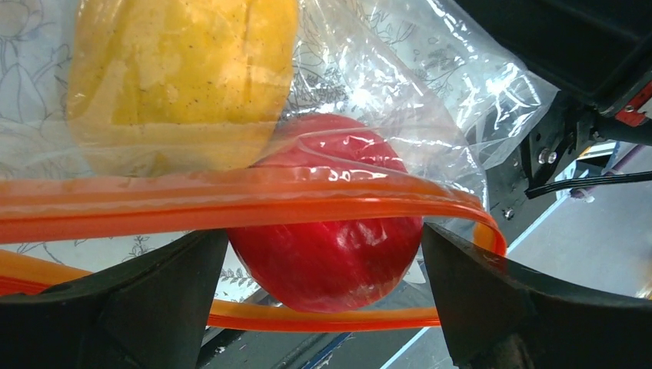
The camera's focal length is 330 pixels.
The point at [268, 99] is at a depth of 14.8 centimetres.
distance from the point at [535, 350] to the point at [580, 260] is roughly 42.1 centimetres
How much farther the point at [580, 260] is than the point at [297, 217] from the camera: 29.5 centimetres.
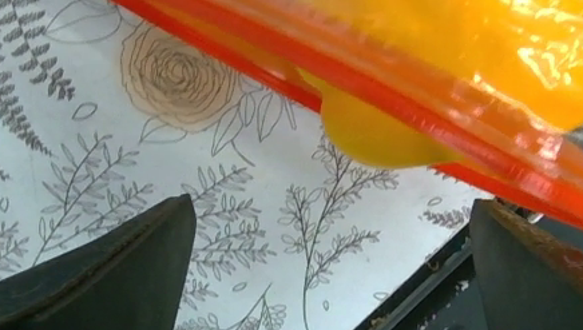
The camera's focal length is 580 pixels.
The point at [278, 209] is at a depth of 21.1 centimetres.
distance from the point at [412, 108] to the point at [22, 143] is roughly 14.2 centimetres
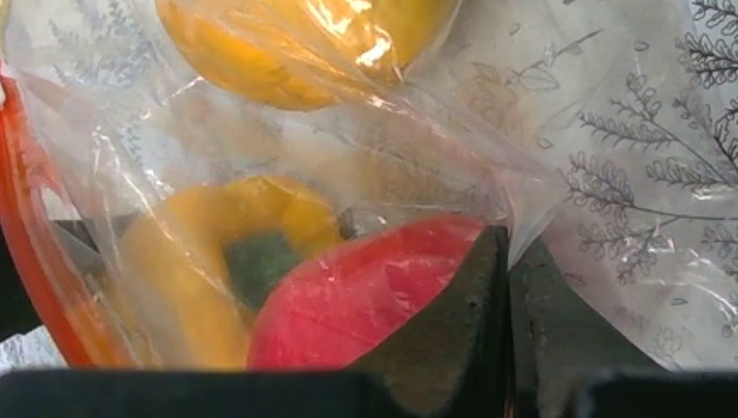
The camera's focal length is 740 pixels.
The point at [391, 343] is at a depth of 9.1 centimetres.
distance from the point at [399, 118] to the point at [450, 139] is roughly 1.6 centimetres
